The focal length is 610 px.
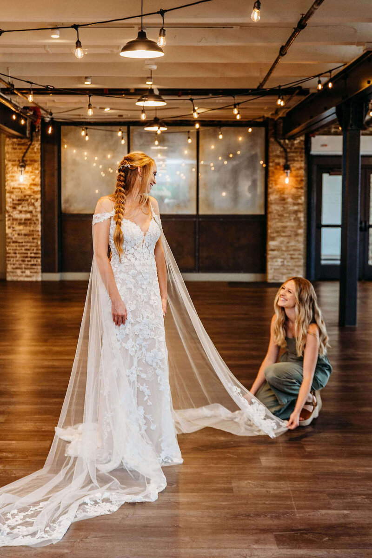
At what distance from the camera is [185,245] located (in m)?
12.7

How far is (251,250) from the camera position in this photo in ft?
41.4

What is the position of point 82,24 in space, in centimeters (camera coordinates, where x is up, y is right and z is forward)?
(265, -108, 631)

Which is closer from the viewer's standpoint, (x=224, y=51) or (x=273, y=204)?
(x=224, y=51)

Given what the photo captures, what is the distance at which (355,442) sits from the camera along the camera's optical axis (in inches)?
138

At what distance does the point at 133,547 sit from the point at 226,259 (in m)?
10.5

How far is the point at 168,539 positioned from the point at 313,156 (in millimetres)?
10983

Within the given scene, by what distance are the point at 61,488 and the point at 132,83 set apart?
7510mm

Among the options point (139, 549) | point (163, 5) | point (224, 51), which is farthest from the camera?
point (224, 51)

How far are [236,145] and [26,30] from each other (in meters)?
6.96

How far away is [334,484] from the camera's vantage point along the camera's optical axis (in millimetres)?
2910

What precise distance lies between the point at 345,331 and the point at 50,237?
23.7 ft

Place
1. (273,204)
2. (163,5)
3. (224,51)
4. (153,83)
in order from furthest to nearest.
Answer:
(273,204), (153,83), (224,51), (163,5)

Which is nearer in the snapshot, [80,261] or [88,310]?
[88,310]

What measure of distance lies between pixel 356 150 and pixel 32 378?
16.2 ft

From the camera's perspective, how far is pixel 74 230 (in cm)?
1256

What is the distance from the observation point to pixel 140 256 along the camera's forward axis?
3.16m

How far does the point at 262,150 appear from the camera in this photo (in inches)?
490

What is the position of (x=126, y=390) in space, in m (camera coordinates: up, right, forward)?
(-0.57, -0.31, 3.11)

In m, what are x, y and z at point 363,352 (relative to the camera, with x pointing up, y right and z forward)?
(-0.72, 1.74, 5.93)

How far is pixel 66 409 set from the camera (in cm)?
317

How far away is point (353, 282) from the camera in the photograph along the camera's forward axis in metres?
7.57
